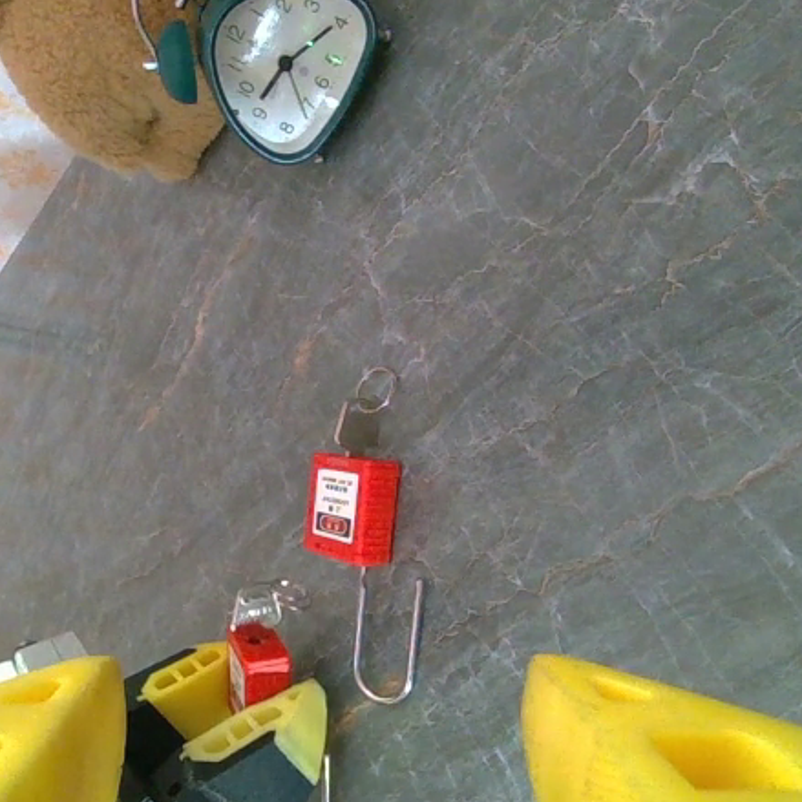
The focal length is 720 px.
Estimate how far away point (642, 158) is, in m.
0.243
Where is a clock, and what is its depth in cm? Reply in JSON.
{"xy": [287, 53], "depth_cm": 33.4}
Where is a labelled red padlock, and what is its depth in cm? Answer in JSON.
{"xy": [260, 656], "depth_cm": 30.7}
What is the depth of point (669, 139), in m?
0.237
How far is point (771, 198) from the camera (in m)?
0.211
